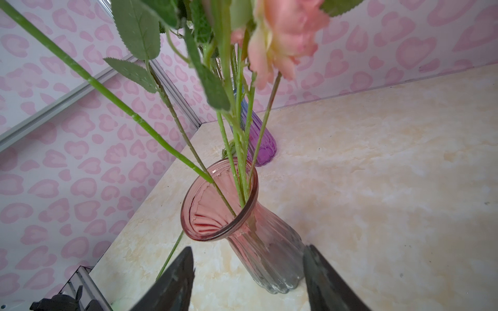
Operator: Would carrying the pink vase located at (267, 245) to the pink bloom located at (289, 21) move it farther from the camera or closer to the camera?
Robot: closer
Operator: In the photo, does the pink bloom located at (289, 21) sit to the right or to the left of the fingertips?
Robot: right
Operator: When the pink bloom located at (289, 21) is moved to the pink vase located at (267, 245), is the motion up or down in the image?
Robot: down
Operator: Quick one: left or right to back the gripper off from the pink vase located at (267, 245)?
Robot: left
